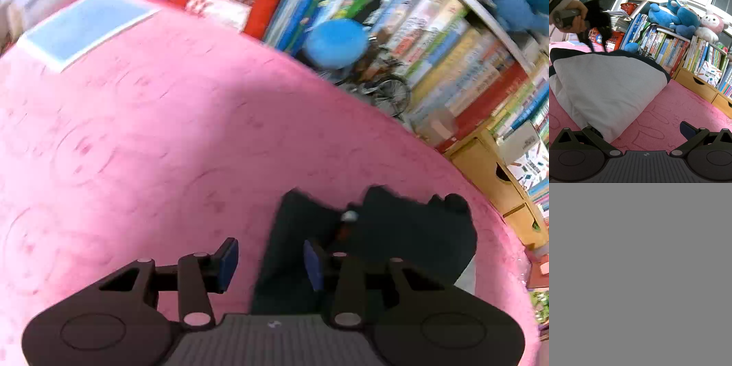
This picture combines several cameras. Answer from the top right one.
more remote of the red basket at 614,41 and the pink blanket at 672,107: The red basket
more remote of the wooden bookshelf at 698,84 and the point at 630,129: The wooden bookshelf at 698,84
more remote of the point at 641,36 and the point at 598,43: The point at 598,43
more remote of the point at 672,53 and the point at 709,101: The point at 672,53
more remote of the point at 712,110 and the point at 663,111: The point at 712,110
